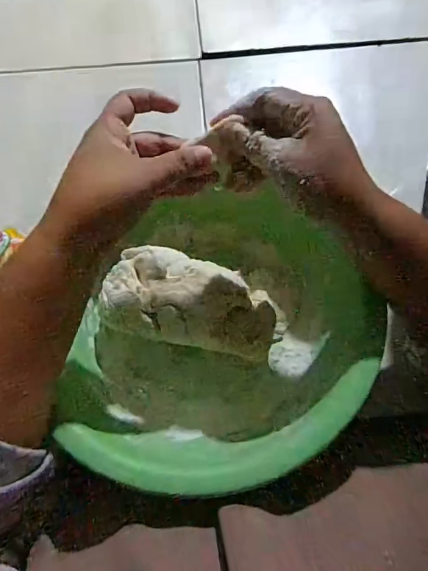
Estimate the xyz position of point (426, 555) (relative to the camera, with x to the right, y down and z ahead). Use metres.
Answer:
(0.152, 0.193, 0.301)

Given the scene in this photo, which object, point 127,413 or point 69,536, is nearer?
point 69,536

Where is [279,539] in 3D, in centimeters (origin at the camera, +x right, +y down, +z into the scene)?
(5.1, 20.1, 33.3)

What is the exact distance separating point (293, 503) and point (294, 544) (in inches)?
1.14

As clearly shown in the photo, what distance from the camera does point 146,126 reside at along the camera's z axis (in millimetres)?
747

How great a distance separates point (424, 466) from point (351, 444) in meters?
0.056

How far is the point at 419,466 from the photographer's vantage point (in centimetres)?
33.0

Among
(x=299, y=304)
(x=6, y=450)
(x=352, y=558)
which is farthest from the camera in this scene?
(x=299, y=304)

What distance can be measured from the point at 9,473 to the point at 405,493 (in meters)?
0.288

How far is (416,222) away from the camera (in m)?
0.320

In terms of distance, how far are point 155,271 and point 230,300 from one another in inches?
2.89

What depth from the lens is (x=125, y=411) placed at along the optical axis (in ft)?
1.255

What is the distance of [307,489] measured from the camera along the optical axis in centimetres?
35.0

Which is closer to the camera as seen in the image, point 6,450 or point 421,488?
point 6,450

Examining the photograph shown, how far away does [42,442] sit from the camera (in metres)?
0.295

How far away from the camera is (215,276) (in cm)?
37.8

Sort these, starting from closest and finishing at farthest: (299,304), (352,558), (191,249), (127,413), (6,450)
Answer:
(6,450) < (352,558) < (127,413) < (299,304) < (191,249)

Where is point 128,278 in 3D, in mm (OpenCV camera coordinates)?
(-79, -6, 389)

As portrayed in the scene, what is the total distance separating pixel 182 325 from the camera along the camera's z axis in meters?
0.380

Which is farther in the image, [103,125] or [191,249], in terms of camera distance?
[191,249]

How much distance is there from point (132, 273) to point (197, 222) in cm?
10.9

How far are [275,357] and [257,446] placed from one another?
117 mm

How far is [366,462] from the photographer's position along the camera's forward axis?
345 millimetres
